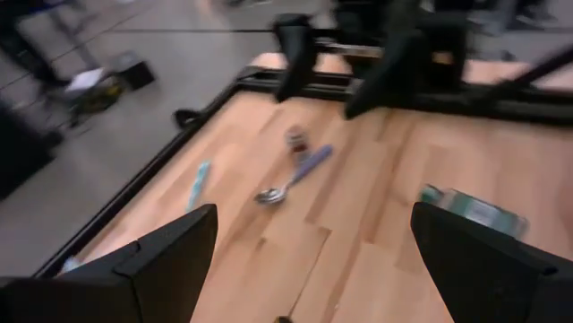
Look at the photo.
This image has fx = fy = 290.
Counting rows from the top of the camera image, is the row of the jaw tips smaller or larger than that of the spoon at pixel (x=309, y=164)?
The row number is larger for the jaw tips.
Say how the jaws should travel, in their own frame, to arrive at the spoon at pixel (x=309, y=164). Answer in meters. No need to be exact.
You'd move 0.02 m to the right, 0.11 m down and 0.35 m forward.
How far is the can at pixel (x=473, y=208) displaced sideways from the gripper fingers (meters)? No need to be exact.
I'd say 0.20 m to the right.
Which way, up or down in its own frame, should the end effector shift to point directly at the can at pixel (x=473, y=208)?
In the gripper's own frame, pointing straight at the can at pixel (x=473, y=208) requires the gripper to move down.
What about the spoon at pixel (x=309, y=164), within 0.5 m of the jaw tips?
yes
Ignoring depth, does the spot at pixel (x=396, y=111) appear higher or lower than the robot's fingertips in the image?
In the image, the spot at pixel (x=396, y=111) appears higher than the robot's fingertips.
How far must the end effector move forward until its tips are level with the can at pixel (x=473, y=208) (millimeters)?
191 mm more.
